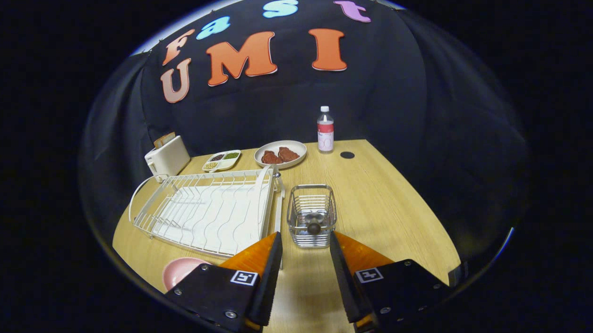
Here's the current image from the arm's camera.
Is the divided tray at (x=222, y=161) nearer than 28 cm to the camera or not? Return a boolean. false
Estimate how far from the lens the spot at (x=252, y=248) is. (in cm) 10.8
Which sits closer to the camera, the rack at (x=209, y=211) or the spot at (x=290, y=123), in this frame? rack at (x=209, y=211)
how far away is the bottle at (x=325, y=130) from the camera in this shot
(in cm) 51.4
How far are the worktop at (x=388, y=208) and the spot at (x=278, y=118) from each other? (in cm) 58.6
